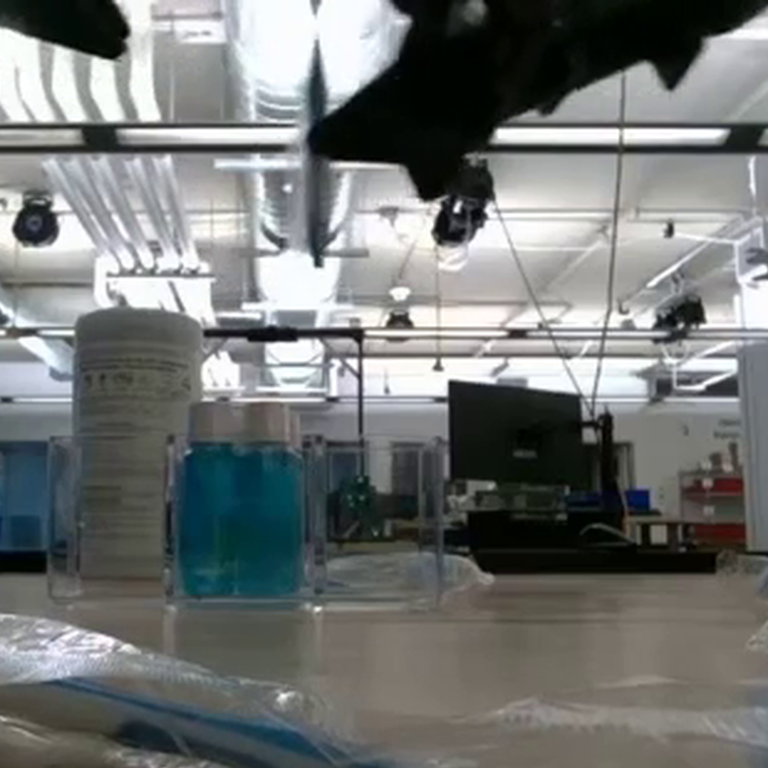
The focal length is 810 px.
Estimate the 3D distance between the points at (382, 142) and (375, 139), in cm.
0.5
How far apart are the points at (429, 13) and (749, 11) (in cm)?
17.8
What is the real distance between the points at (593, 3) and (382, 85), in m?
0.115
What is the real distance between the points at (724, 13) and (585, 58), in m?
0.096
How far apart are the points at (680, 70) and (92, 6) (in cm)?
31.2
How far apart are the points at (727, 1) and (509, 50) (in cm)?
17.6
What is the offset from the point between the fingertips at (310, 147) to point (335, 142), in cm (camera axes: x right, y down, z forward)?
1.3, 0.0, -0.8
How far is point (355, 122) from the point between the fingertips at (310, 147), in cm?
2.7
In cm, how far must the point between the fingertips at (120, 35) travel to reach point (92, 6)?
2.8
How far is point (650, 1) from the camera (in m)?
0.420
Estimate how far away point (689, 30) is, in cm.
42.4
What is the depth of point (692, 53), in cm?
42.6
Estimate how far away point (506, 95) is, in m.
0.416
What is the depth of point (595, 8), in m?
0.417
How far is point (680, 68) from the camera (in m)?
0.439
